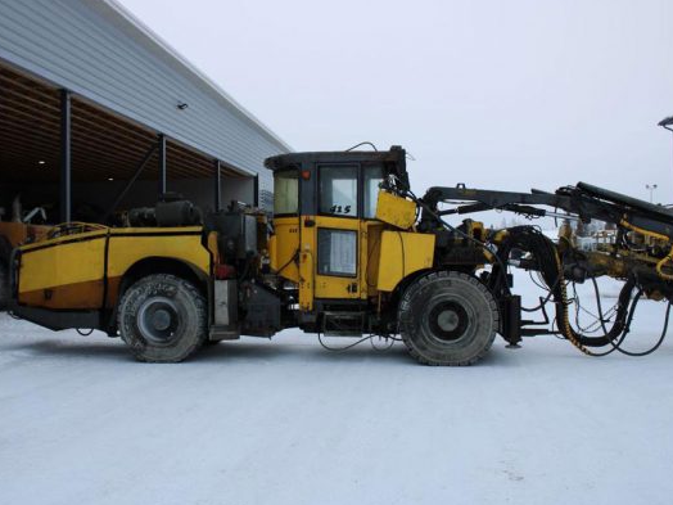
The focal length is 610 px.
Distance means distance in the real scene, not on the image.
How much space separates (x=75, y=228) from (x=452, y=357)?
5041mm

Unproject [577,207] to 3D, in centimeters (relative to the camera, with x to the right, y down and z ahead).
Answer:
(302, -56, 770)

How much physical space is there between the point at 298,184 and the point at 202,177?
68.9ft

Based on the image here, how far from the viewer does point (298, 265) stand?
23.9 ft

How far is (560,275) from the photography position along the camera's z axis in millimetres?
7600

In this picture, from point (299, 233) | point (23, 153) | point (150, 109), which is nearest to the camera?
point (299, 233)

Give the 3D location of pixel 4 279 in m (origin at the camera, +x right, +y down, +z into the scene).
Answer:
(-7.29, 0.59, 13.45)

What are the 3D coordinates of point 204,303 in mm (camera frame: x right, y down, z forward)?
(-1584, 618, 7372)

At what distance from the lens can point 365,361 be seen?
7.35 m

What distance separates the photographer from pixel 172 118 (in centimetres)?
1802

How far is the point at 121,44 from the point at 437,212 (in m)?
10.7

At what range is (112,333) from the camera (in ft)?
25.5

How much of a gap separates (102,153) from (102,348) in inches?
590

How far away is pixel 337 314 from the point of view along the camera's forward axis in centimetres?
725

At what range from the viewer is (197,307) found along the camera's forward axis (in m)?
7.29

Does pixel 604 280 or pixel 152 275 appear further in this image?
pixel 604 280

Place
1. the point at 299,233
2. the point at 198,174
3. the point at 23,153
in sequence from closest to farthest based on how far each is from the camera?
the point at 299,233 < the point at 23,153 < the point at 198,174

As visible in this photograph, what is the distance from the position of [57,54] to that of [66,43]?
41cm

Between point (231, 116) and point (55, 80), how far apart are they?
10561 millimetres

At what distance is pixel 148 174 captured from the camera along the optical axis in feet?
86.9

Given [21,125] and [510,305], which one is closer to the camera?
[510,305]

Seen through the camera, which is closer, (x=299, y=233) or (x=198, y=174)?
(x=299, y=233)

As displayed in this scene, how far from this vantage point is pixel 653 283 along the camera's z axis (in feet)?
25.4
